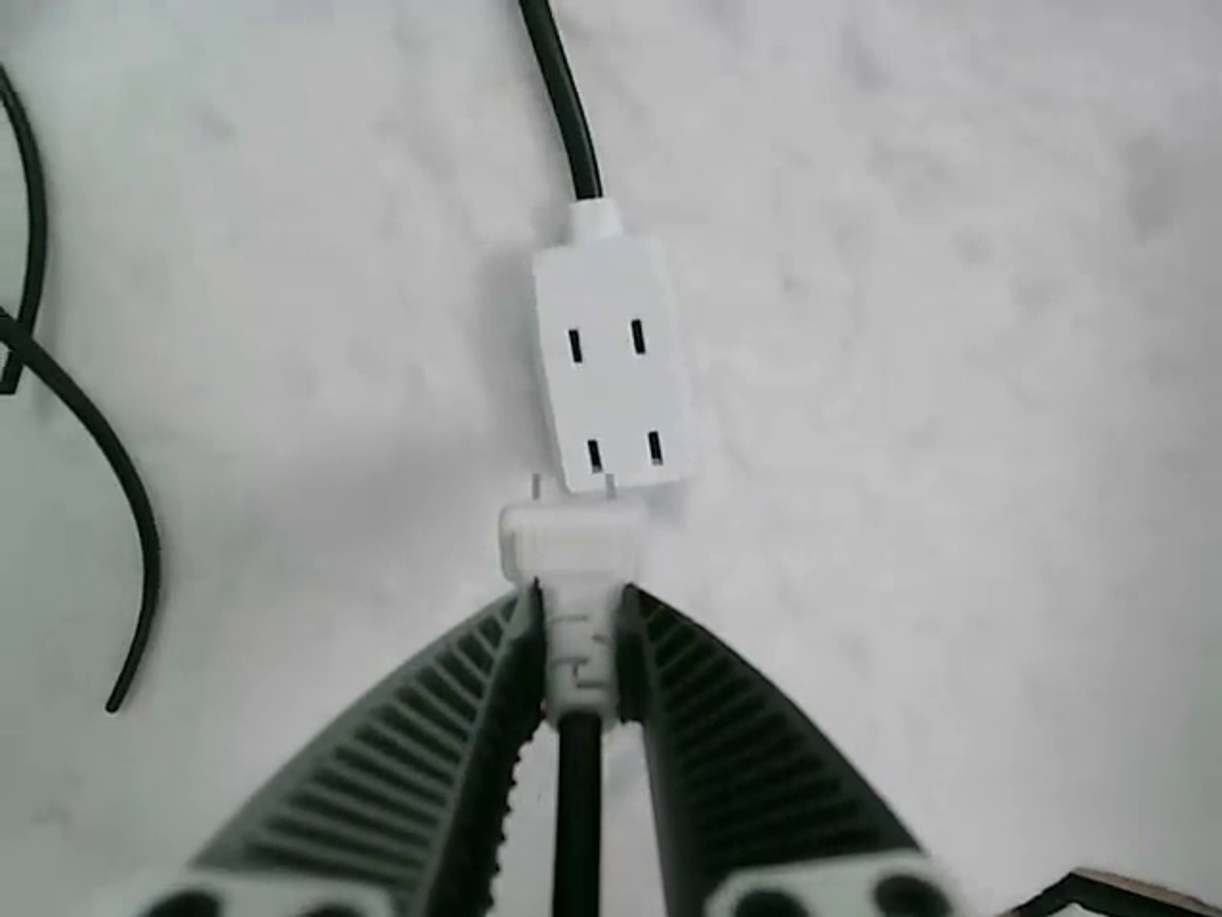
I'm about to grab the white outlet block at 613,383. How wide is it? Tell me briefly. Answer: Probably around 2.8 centimeters.
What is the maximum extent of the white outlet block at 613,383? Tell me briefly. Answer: 5.9 centimeters end to end.
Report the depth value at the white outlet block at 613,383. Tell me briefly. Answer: About 17.4 centimeters from the camera.
